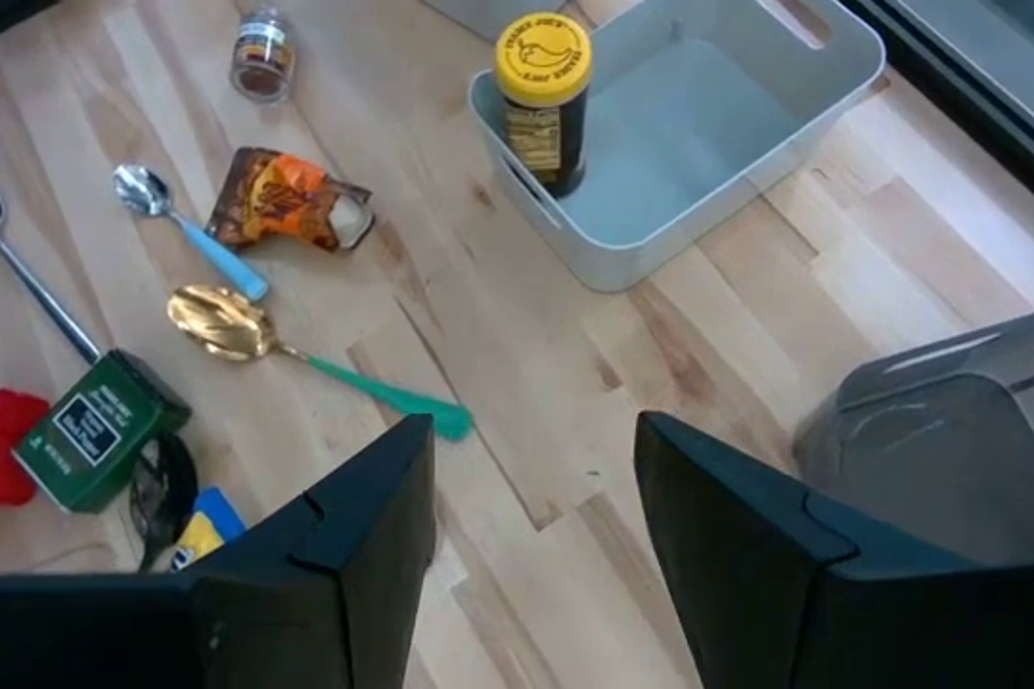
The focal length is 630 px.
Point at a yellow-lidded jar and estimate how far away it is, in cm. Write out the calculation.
Position in the image: (544, 58)
Endpoints: (506, 105), (584, 105)
Apparent size = 584 − 506 = 78 px
True size ≈ 4.1 cm
Depth = focal length × true size / apparent size = 630 × 4.1 / 78 = 33.1 cm
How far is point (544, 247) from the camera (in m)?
0.40
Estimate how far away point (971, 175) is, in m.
0.38
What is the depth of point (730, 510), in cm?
7.3
